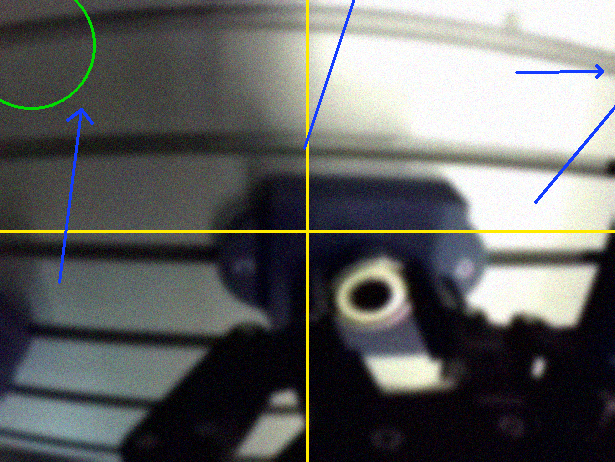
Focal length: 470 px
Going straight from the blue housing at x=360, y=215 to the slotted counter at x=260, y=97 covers 0.058m.
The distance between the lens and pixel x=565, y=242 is 0.211m.
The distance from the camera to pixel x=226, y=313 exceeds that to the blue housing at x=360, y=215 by 0.044m.
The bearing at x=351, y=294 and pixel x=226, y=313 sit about 0.069m from each other.
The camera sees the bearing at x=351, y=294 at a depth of 0.179m.
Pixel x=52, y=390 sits 0.243m from the camera.
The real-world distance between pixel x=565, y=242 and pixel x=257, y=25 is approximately 0.176m.
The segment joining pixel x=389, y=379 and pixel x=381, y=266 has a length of 0.099m.
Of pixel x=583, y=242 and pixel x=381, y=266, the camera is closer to pixel x=381, y=266.
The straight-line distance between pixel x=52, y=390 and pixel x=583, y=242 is 0.311m.
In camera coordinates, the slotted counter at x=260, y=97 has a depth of 0.173m.
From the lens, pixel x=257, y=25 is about 0.166m away.
